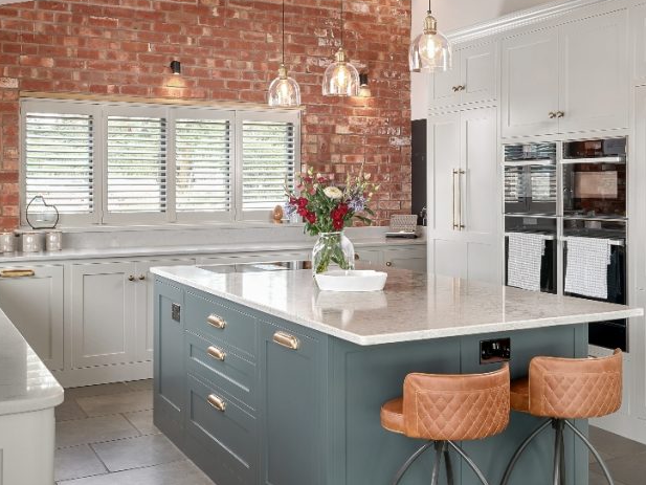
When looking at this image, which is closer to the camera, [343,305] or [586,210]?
[343,305]

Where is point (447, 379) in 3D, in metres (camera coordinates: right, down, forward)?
(0.40, 0.44, 2.70)

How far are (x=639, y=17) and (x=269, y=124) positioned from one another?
3.58 metres

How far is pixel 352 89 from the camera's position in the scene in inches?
165

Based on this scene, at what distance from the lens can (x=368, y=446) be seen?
306cm

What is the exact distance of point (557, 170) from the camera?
5096 millimetres

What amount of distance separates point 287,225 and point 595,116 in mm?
3254

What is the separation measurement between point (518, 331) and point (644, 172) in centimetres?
170

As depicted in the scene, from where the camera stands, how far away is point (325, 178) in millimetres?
7444

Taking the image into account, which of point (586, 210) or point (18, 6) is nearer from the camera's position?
point (586, 210)

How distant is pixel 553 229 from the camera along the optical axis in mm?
5155

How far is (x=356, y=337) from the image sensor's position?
2.76 m

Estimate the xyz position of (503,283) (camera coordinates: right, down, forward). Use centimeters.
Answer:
(122, 28, 562)

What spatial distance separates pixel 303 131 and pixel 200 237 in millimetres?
1332

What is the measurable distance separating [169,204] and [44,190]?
97 centimetres

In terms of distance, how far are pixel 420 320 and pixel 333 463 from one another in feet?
1.97

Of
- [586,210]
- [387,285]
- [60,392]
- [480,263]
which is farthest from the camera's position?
[480,263]

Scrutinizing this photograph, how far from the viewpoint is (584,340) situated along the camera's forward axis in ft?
11.4

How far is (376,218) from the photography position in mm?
7805

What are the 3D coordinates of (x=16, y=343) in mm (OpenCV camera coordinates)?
(-965, 317, 2699)

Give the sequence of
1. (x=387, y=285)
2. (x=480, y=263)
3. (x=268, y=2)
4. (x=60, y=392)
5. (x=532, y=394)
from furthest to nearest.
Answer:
(x=268, y=2) > (x=480, y=263) > (x=387, y=285) > (x=532, y=394) > (x=60, y=392)

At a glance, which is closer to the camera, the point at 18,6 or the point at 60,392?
the point at 60,392

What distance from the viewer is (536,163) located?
5257mm
